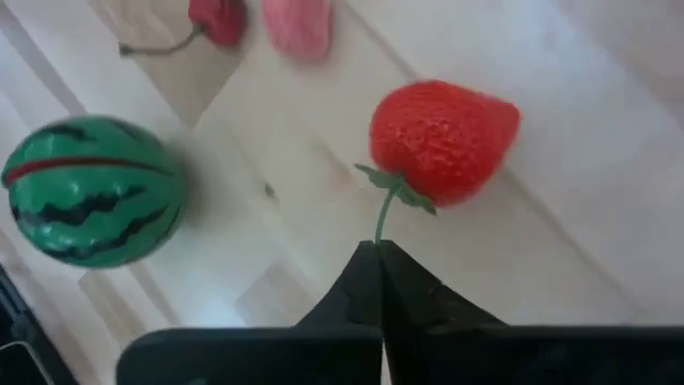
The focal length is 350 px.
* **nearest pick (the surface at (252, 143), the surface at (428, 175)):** The surface at (428, 175)
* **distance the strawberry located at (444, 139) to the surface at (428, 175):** 10 mm
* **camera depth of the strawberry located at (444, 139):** 90 mm
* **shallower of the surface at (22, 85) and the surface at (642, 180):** The surface at (642, 180)
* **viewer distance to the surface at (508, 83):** 115 mm
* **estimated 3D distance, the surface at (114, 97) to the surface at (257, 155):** 92 mm
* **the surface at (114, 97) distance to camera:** 179 mm
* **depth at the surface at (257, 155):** 153 mm
